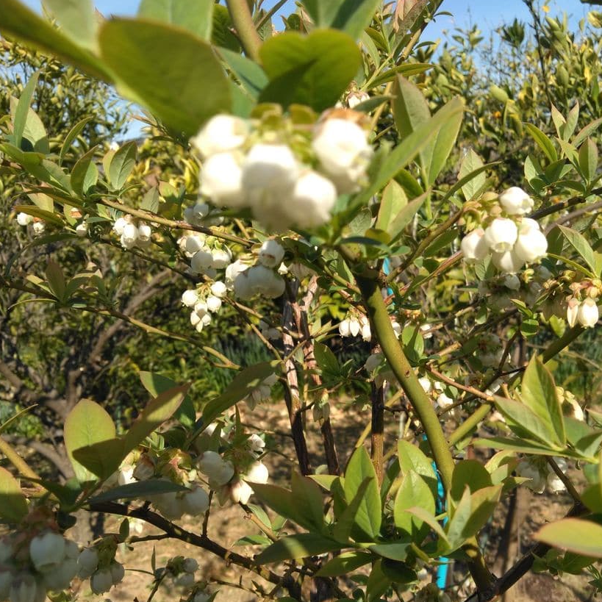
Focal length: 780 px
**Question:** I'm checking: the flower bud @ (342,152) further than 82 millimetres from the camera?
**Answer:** Yes.

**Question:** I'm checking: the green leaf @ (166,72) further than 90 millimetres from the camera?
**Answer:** Yes.

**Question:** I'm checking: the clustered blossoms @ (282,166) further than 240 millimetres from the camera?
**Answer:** No.

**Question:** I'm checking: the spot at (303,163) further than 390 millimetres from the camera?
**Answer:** No.

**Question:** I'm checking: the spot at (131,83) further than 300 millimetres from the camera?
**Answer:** No.

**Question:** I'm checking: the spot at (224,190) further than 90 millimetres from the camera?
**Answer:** Yes.

